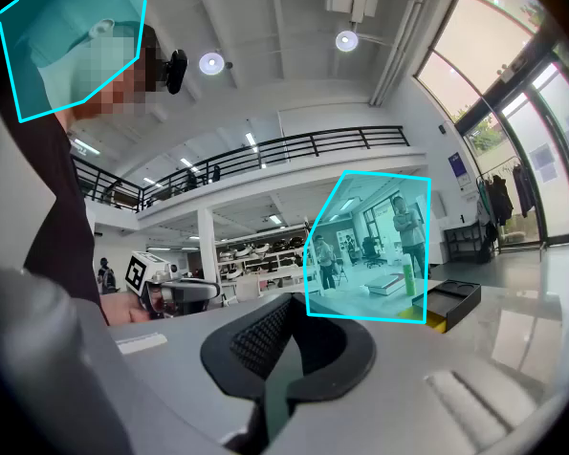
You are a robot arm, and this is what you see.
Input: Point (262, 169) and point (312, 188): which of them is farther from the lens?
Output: point (312, 188)
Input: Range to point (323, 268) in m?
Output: 3.52 m
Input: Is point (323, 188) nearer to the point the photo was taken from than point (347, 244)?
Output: yes
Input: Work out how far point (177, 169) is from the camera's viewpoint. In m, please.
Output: 5.68 m
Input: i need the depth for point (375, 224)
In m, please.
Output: 5.33 m
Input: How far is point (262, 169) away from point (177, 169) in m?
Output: 5.74 m
